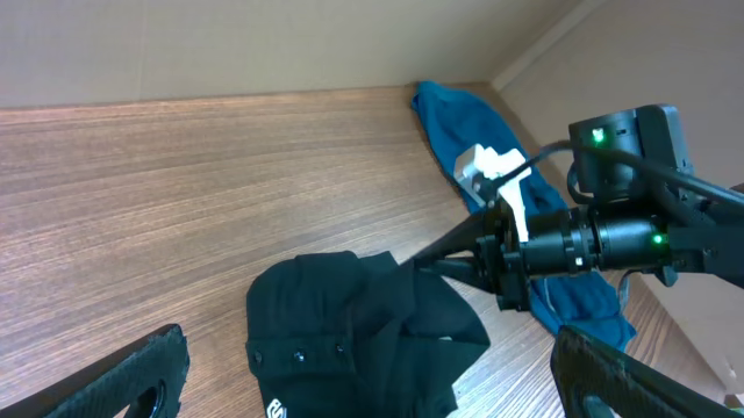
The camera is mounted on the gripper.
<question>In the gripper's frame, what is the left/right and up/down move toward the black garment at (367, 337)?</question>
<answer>left by 0.2in; down by 7.3in</answer>
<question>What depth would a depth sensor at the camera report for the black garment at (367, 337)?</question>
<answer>roughly 13.6in</answer>
